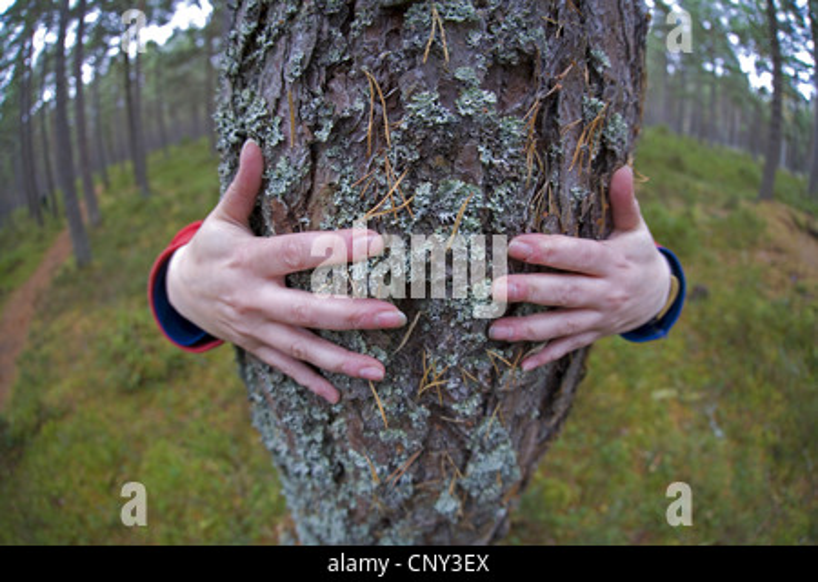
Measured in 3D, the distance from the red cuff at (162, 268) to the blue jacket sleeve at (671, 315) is 17.0 inches.
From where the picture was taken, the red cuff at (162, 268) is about 14.3 inches away.
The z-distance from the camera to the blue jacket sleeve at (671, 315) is 14.8 inches.
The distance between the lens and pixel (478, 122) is 10.1 inches.
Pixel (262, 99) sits 11.2 inches from the camera.
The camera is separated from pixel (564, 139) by 10.9 inches.
